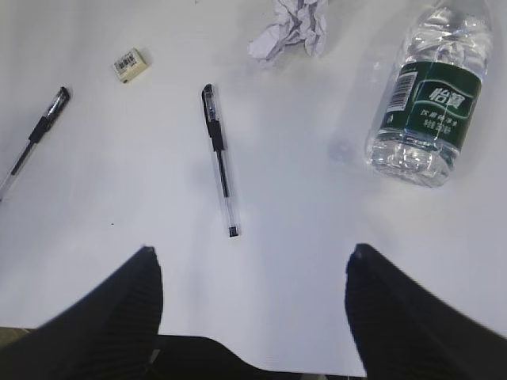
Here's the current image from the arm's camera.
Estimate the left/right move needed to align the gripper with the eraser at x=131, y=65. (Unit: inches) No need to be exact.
5 in to the left.
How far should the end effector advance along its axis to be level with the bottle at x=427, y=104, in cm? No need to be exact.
17 cm.
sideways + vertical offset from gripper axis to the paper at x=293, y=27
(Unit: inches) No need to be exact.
2 in to the right, 2 in up.
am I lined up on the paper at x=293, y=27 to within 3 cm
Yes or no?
No.
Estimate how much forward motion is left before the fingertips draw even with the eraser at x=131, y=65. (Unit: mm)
321 mm.
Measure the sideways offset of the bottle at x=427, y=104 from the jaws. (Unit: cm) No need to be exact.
13 cm to the right.
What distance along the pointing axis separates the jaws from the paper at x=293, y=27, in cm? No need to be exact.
26 cm.
